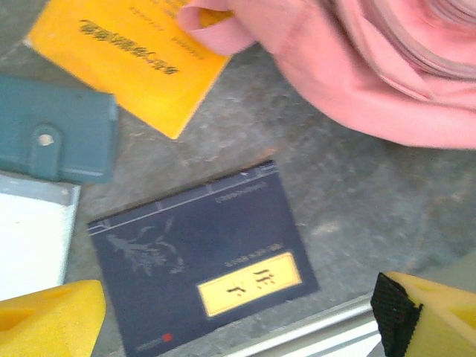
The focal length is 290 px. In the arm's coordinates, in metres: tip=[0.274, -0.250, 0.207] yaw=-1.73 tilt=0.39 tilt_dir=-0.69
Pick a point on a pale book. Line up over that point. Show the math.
Pale book: pixel (30, 238)
Going straight down, the gripper lands at: (199, 195)
Gap right in the picture ≈ -0.147 m
Gap up in the picture ≈ -0.031 m
Picture right, in the arm's axes = (cos(yaw), sin(yaw)) = (cos(-1.73), sin(-1.73)) = (-0.159, -0.987)
Picture up, in the arm's axes = (-sin(yaw), cos(yaw)) = (0.987, -0.159)
Move = gap right × picture right + gap up × picture up = -0.147 × (-0.159, -0.987) + (-0.031) × (0.987, -0.159) = (-0.007, 0.150) m
Goal = tip + move = (0.274, -0.250) + (-0.007, 0.150) = (0.267, -0.100) m
Distance to move = √((-0.007)² + 0.150²) = 0.150 m
Already lined up (within 0.02 m)? 0.150 ≥ 0.02, so no
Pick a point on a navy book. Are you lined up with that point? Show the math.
Navy book: pixel (201, 260)
Going straight down, the gripper lands at: (199, 195)
Gap right in the picture ≈ -0.001 m
Gap up in the picture ≈ -0.060 m
Picture right, in the arm's axes = (cos(yaw), sin(yaw)) = (cos(-1.73), sin(-1.73)) = (-0.159, -0.987)
Picture up, in the arm's axes = (-sin(yaw), cos(yaw)) = (0.987, -0.159)
Move = gap right × picture right + gap up × picture up = -0.001 × (-0.159, -0.987) + (-0.060) × (0.987, -0.159) = (-0.059, 0.011) m
Goal = tip + move = (0.274, -0.250) + (-0.059, 0.011) = (0.215, -0.239) m
Distance to move = √((-0.059)² + 0.011²) = 0.060 m
Lined up (within 0.02 m)? 0.060 ≥ 0.02, so no
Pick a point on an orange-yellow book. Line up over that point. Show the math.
Orange-yellow book: pixel (126, 52)
Going straight down, the gripper lands at: (199, 195)
Gap right in the picture ≈ -0.058 m
Gap up in the picture ≈ 0.125 m
Picture right, in the arm's axes = (cos(yaw), sin(yaw)) = (cos(-1.73), sin(-1.73)) = (-0.159, -0.987)
Picture up, in the arm's axes = (-sin(yaw), cos(yaw)) = (0.987, -0.159)
Move = gap right × picture right + gap up × picture up = -0.058 × (-0.159, -0.987) + 0.125 × (0.987, -0.159) = (0.133, 0.037) m
Goal = tip + move = (0.274, -0.250) + (0.133, 0.037) = (0.407, -0.213) m
Distance to move = √(0.133² + 0.037²) = 0.138 m
Already lined up (within 0.02 m)? 0.138 ≥ 0.02, so no
